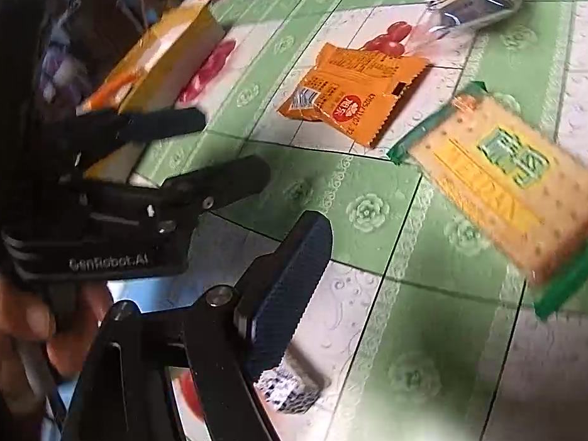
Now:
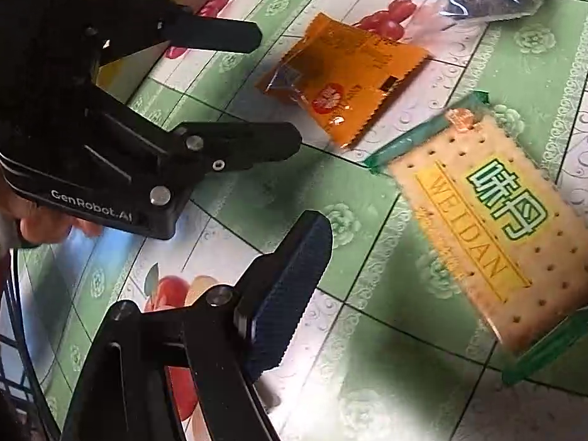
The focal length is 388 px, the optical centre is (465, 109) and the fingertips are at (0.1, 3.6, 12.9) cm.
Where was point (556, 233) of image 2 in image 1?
[559, 175]
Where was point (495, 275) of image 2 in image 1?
[514, 217]
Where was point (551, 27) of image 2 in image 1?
[531, 27]
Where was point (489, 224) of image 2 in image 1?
[502, 178]
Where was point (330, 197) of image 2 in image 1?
[360, 190]
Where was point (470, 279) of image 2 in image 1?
[493, 226]
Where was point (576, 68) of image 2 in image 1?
[557, 54]
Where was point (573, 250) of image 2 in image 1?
[576, 186]
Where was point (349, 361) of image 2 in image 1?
[394, 328]
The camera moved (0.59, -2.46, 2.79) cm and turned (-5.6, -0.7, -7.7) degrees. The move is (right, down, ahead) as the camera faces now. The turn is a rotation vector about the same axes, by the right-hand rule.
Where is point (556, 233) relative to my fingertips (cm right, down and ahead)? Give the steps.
Same point in image 1: (559, 175)
Lens distortion: small
With the camera's turn undone = (559, 175) rotated by (5.6, 0.7, 7.7) degrees = (556, 149)
Shift in y = 149 - 233 = -84 px
Pixels from centre = 149 - 109 = 40 px
Depth = (focal length × move down - pixels from centre × move ahead) / shift = (388 × (-2.46) - 40 × 2.79) / (-84) = (-954.48 - 111.6) / (-84) = -1066.08 / (-84) = 12.7 cm
Right of the camera ≈ 3.2 cm
Down from the camera ≈ 4.3 cm
Offset = (right, down, depth) - fingertips = (3.2, 4.3, 12.7) - (0.1, 3.6, 12.9) = (3.1, 0.7, -0.2) cm
Between the fingers? maybe
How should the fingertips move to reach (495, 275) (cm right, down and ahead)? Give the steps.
Same point in image 1: (514, 217)
Lens distortion: small
With the camera's turn undone = (514, 217) rotated by (5.6, 0.7, 7.7) degrees = (506, 183)
Shift in y = 183 - 275 = -92 px
Pixels from centre = 183 - 109 = 74 px
Depth = (focal length × move down - pixels from centre × move ahead) / shift = (388 × (-2.46) - 74 × 2.79) / (-92) = (-954.48 - 206.46) / (-92) = -1160.94 / (-92) = 12.6 cm
Right of the camera ≈ 1.1 cm
Down from the camera ≈ 5.8 cm
Offset = (right, down, depth) - fingertips = (1.1, 5.8, 12.6) - (0.1, 3.6, 12.9) = (1.0, 2.2, -0.3) cm
Between the fingers? no
